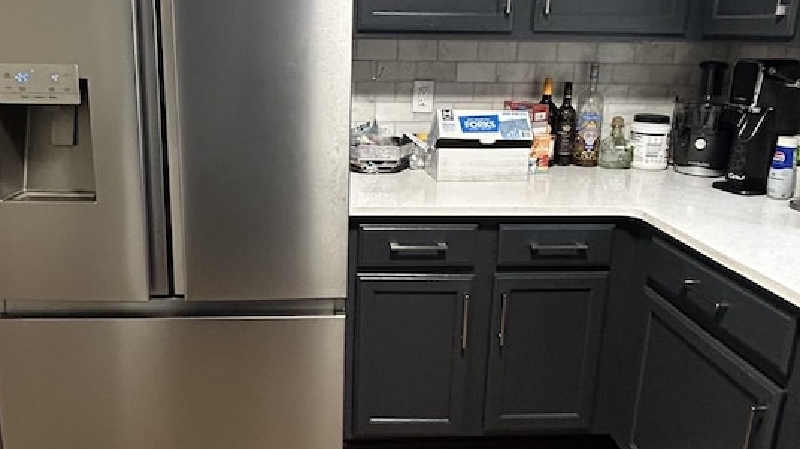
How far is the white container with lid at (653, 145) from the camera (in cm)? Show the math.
Opposite edges: (651, 113), (651, 171)
Real size ≈ 20.8 cm
Size in the image = 171 − 113 = 58 px
Focal length ≈ 650 px
Depth = focal length × real size / size in the image = 650 × 20.8 / 58 = 233.1 cm
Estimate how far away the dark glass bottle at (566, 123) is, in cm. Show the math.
Opposite edges: (567, 81), (562, 165)
Real size ≈ 32.0 cm
Size in the image = √((567 − 562)² + (165 − 81)²) = 84 px
Depth = focal length × real size / size in the image = 650 × 32.0 / 84 = 247.6 cm
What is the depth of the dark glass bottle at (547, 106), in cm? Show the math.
Opposite edges: (545, 77), (553, 135)
Real size ≈ 21.7 cm
Size in the image = √((553 − 545)² + (135 − 77)²) = 59 px
Depth = focal length × real size / size in the image = 650 × 21.7 / 59 = 239.1 cm
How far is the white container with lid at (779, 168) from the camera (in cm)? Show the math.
Opposite edges: (783, 135), (780, 201)
Real size ≈ 19.7 cm
Size in the image = √((783 − 780)² + (201 − 135)²) = 66 px
Depth = focal length × real size / size in the image = 650 × 19.7 / 66 = 194.0 cm
